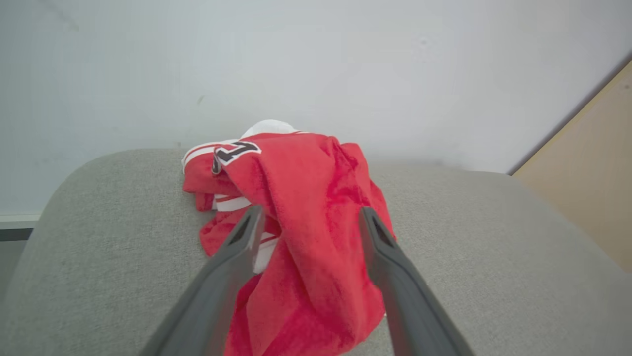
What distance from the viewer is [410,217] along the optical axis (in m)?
0.311

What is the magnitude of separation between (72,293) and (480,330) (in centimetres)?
33.4

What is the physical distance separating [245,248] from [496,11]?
2.025ft

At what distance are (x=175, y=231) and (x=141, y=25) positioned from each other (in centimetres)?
28.2

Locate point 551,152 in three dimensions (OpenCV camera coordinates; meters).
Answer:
(0.709, -0.136, 0.683)

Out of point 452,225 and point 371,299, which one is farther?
point 452,225

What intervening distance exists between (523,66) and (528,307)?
22.60 inches

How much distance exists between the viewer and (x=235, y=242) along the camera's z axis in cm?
8.5

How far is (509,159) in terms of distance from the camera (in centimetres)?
83.4

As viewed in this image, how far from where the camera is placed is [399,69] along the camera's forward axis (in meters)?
0.453

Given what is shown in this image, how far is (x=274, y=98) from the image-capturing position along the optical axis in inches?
16.56

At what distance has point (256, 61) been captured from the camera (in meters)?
0.370

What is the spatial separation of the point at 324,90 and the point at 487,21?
337 mm

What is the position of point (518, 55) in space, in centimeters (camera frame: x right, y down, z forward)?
(45.5, -31.5, 50.6)

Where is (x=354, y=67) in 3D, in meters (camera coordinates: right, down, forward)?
(0.072, -0.231, 0.424)

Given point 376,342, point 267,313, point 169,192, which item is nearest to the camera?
point 267,313

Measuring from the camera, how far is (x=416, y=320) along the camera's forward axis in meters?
0.063

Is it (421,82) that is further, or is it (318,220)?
(421,82)

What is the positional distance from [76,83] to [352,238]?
426 mm

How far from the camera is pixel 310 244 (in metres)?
0.132

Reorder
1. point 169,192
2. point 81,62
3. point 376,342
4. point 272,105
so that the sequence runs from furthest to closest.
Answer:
point 272,105
point 81,62
point 169,192
point 376,342

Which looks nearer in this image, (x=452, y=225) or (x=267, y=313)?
(x=267, y=313)

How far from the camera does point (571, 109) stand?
722 millimetres
